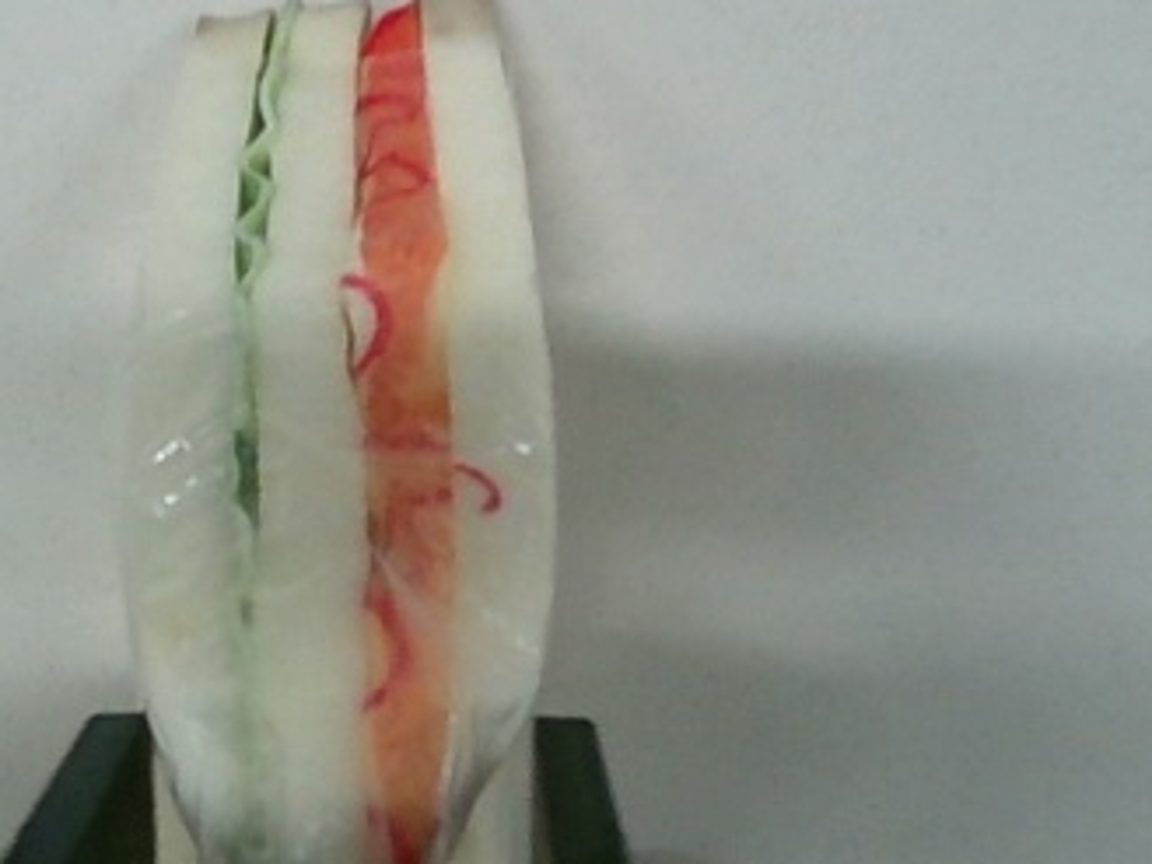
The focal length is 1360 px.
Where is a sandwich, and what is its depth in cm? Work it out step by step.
Position in the image: (341, 536)
Edge pixels: (127, 573), (554, 573)
Size in pixels = 554 - 127 = 427 px
Physical size ≈ 4.7 cm
Distance from the camera = focal length · physical size / size in pixels = 1360 · 4.7 / 427 = 15.0 cm
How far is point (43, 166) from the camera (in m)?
0.214
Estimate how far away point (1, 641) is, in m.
0.228
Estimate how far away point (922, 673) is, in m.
0.232
